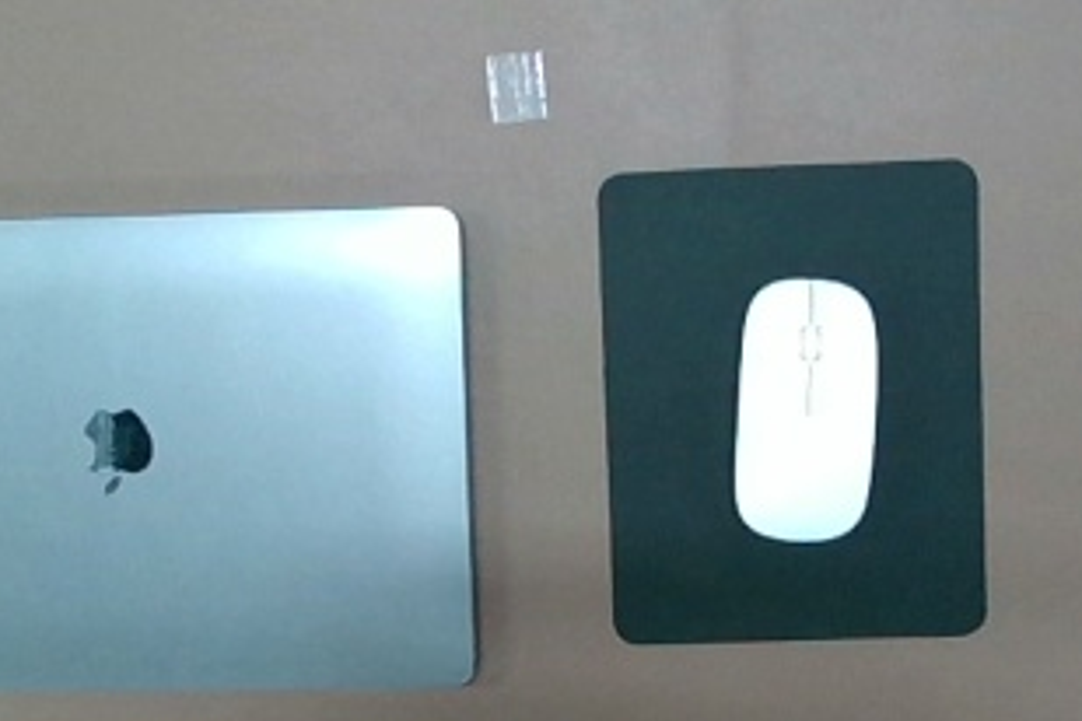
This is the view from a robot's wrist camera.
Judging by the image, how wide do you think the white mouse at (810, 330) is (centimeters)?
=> 5.9
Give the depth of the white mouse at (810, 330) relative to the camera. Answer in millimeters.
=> 588
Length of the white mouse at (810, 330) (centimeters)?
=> 11.3
